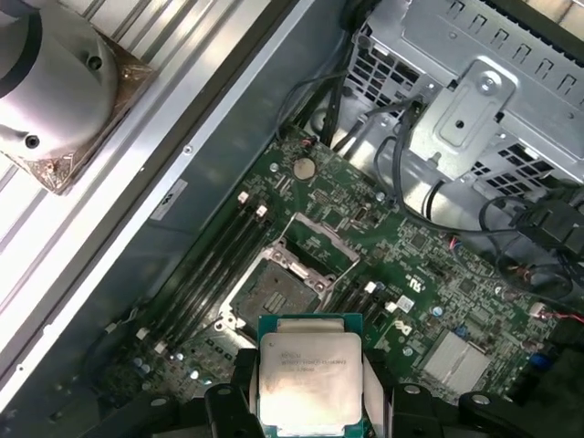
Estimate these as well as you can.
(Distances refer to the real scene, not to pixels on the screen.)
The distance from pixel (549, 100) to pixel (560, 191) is 6.6 cm.
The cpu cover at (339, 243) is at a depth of 32.8 cm.
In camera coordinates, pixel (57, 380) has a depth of 25.2 cm.
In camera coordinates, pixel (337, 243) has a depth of 32.8 cm.
